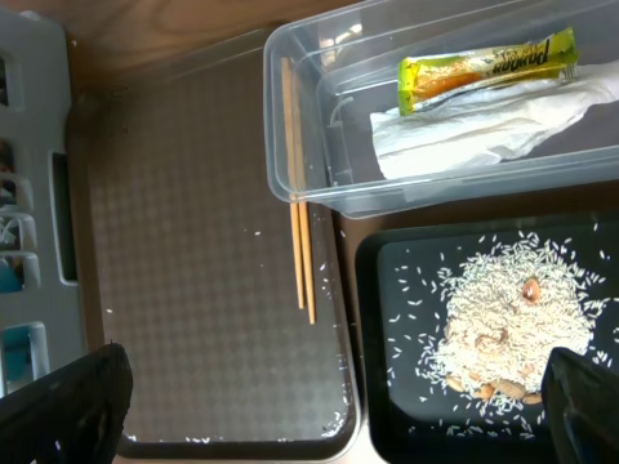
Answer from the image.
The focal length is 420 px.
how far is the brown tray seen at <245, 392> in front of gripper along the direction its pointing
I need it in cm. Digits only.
23.1
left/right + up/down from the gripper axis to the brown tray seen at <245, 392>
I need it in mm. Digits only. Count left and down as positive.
85, 240
